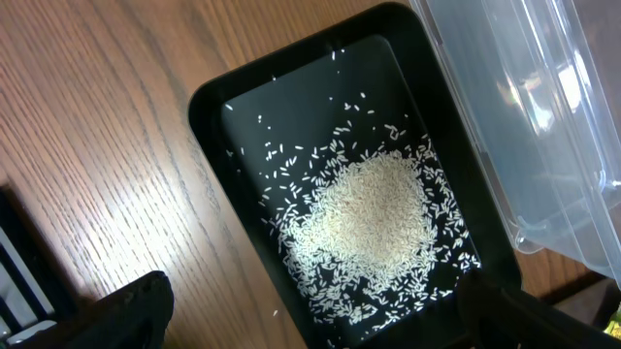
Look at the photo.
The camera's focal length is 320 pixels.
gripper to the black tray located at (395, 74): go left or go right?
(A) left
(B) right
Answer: (B)
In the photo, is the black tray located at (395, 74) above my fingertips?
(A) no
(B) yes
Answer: (B)
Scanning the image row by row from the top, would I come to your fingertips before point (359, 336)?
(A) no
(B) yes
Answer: (B)
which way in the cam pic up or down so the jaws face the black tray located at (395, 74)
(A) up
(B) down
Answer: (A)
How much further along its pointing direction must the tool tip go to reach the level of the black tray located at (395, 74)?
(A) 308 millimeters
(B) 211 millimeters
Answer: (B)
